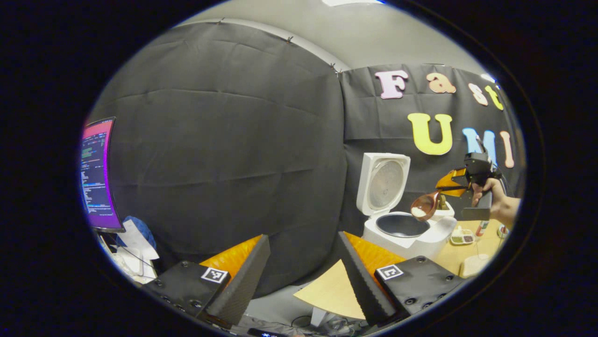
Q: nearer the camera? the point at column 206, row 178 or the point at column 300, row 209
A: point at column 206, row 178
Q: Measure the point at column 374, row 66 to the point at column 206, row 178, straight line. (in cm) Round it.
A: 146
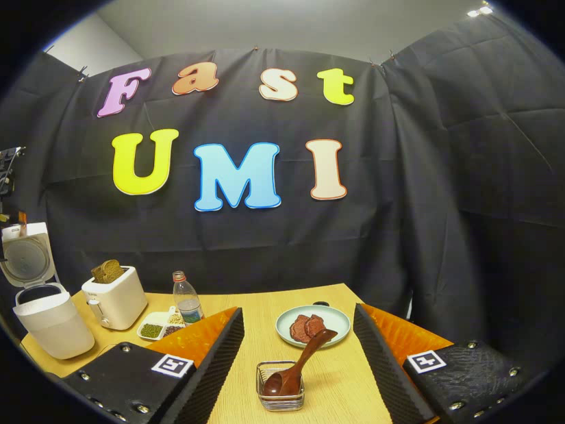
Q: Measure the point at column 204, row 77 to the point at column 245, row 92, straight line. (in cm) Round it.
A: 23
